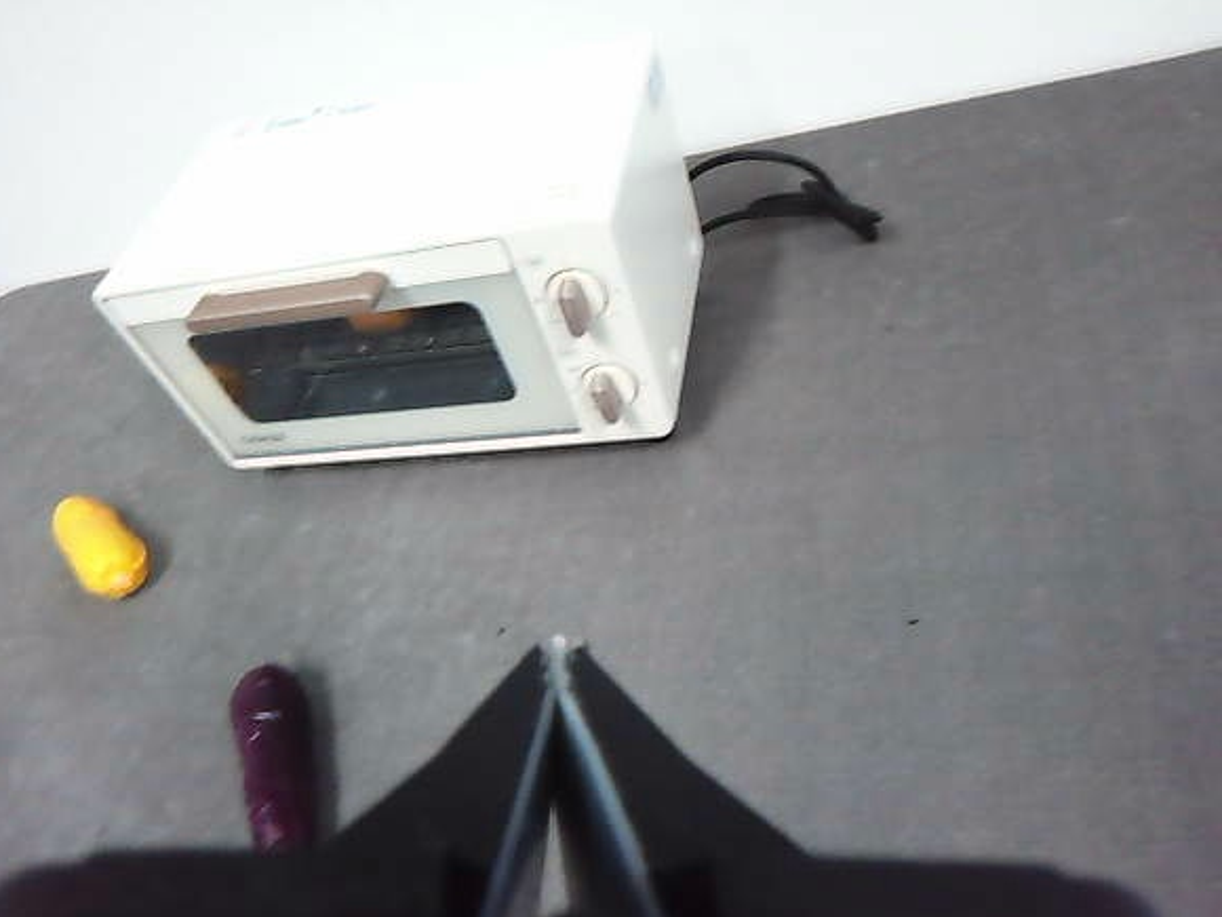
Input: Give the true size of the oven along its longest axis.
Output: 404 millimetres
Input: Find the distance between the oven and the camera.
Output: 563 millimetres
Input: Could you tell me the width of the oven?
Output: 252 millimetres
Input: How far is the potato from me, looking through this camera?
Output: 602 millimetres
